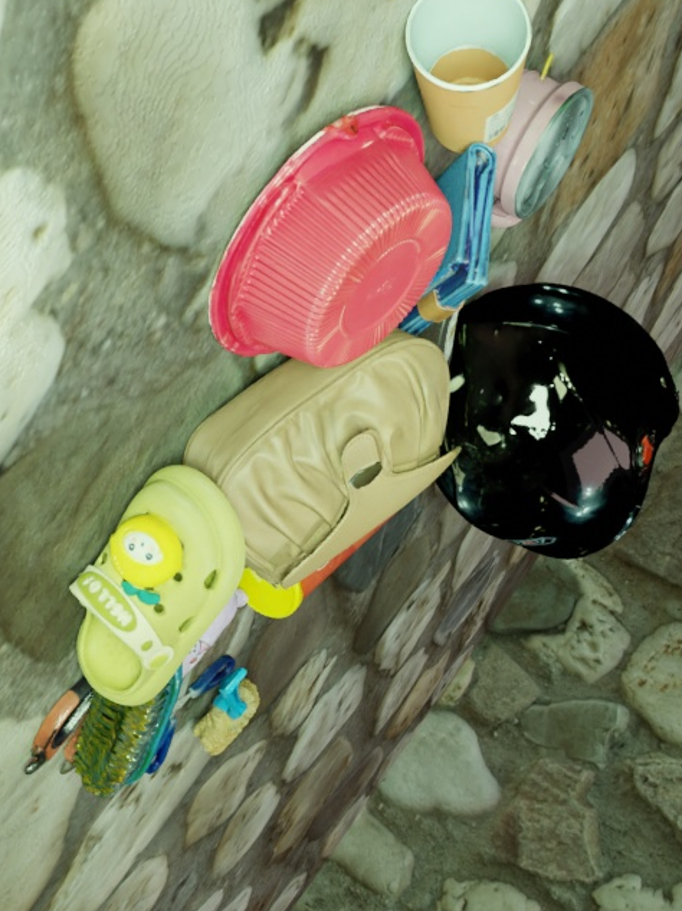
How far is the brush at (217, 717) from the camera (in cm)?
122.6
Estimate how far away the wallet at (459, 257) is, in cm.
94.6
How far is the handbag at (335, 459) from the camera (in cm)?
94.1
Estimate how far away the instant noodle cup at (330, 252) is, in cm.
85.2
